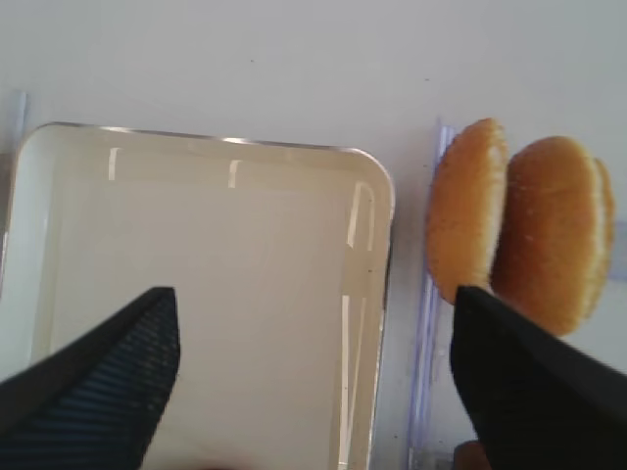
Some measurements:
farther from camera: the spot at pixel [447, 242] or the spot at pixel [437, 59]?
Answer:
spot at pixel [437, 59]
Is the spot at pixel [445, 199] out past 14 cm from the camera?
Answer:
yes
distance the spot at pixel [245, 28] and the spot at pixel [1, 49]
Use centimetres. Digits only.
Answer:
18.5
